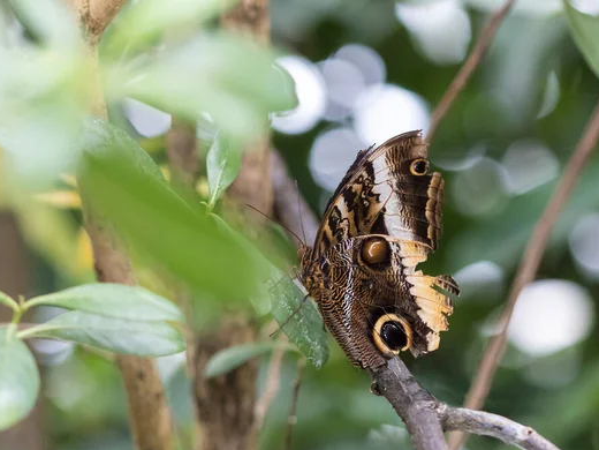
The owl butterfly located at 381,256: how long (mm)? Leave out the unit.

68

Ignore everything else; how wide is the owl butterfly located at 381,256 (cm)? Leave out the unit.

4.6

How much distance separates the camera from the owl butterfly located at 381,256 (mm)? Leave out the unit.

342

